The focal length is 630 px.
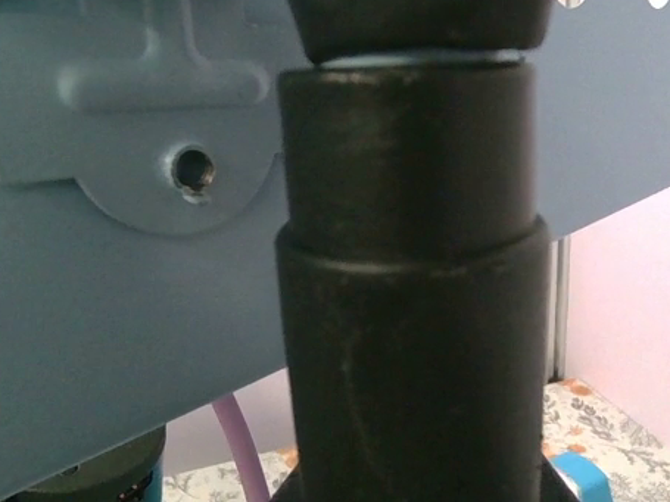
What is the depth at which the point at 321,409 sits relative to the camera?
6.4 cm

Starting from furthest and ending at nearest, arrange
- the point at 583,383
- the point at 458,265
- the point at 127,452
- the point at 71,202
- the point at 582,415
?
the point at 583,383
the point at 582,415
the point at 127,452
the point at 71,202
the point at 458,265

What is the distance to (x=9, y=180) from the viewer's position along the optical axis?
7.8 centimetres

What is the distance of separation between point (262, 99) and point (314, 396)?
46 millimetres

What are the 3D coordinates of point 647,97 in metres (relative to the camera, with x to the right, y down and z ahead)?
(0.082, -0.040, 0.157)

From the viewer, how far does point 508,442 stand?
62 millimetres

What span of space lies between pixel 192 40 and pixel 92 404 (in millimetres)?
50

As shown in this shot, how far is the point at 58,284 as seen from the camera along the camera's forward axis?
0.08 m

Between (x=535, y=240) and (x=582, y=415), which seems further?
(x=582, y=415)

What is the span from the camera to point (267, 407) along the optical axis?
0.83 metres

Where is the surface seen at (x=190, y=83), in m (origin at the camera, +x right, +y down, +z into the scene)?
(-0.018, -0.022, 0.085)

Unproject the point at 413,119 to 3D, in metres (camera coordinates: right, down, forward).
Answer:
(0.007, -0.011, 0.054)

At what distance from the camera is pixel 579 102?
0.459 ft

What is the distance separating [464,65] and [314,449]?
0.135 ft

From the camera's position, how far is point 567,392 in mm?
860

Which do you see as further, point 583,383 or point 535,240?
point 583,383

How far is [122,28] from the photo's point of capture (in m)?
0.08

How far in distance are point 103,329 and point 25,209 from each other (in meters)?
0.02

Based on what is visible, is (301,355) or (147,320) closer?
(301,355)

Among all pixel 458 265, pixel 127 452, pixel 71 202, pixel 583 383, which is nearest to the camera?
pixel 458 265

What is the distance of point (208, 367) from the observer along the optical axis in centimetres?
9.6
